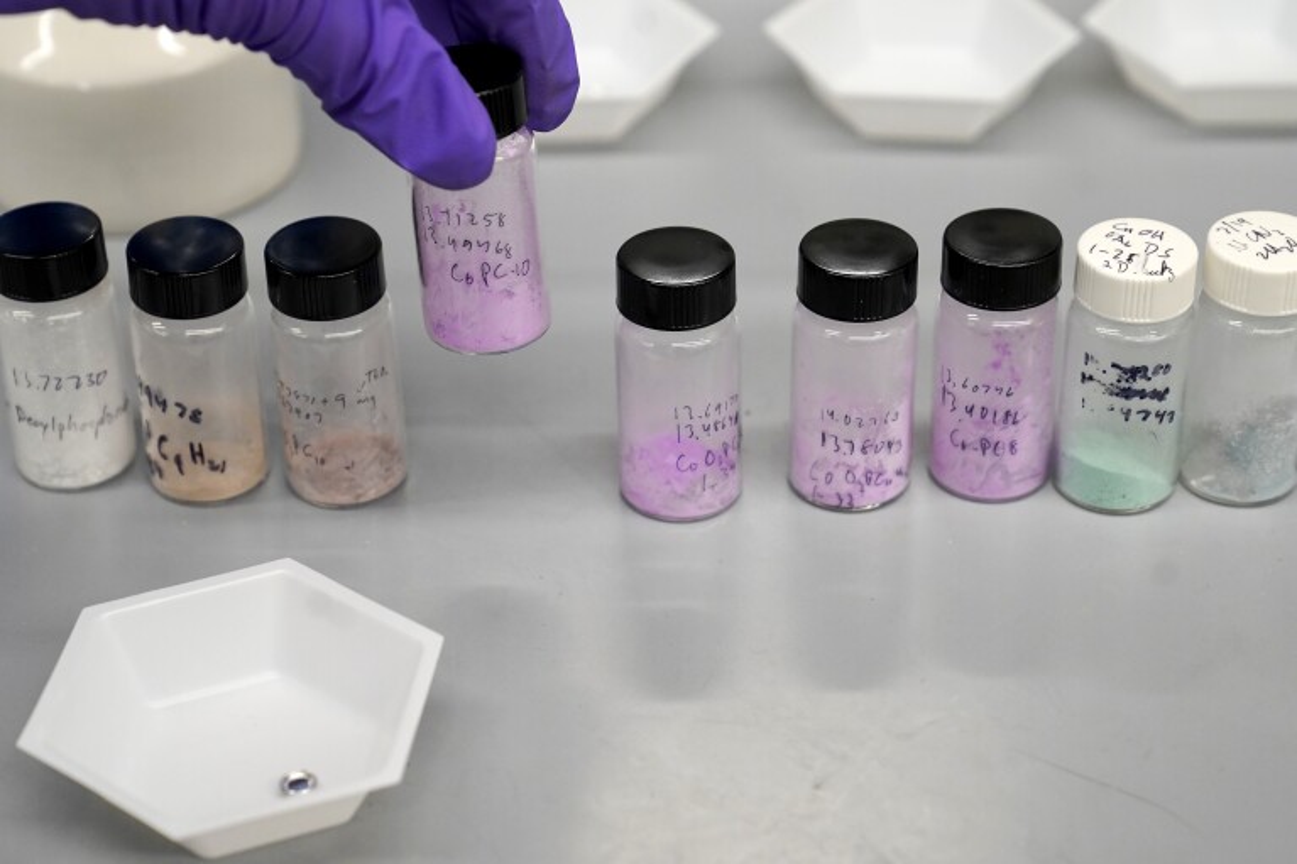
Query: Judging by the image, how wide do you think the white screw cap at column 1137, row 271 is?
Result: 2.4 cm.
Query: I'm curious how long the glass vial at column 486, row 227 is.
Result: 6.2 cm.
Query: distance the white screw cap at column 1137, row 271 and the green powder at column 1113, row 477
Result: 5.0 cm.
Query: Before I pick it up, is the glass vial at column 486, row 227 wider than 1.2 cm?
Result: Yes.
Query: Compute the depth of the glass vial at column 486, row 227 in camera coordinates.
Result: 63.2 cm.
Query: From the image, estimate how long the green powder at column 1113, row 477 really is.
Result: 2.5 cm.
